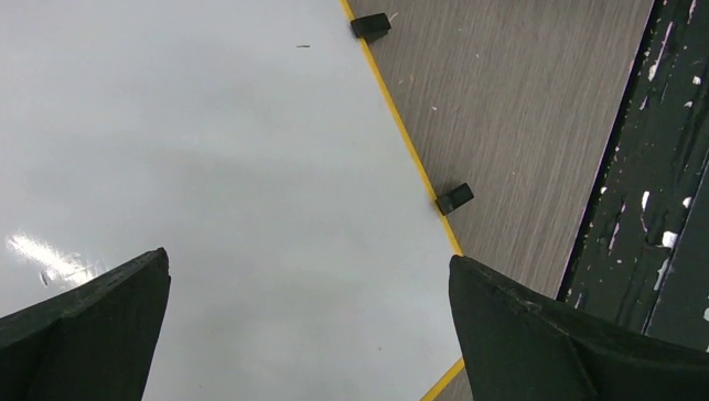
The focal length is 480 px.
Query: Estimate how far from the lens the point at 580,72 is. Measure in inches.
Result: I'd say 14.2 inches.
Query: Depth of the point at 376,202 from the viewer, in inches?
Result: It's roughly 12.7 inches from the lens.
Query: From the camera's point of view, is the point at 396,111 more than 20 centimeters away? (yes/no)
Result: Yes
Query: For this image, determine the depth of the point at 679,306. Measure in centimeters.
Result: 37.1 centimeters.
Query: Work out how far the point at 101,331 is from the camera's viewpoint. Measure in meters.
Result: That's 0.097 meters.
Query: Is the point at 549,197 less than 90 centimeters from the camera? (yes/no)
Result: Yes
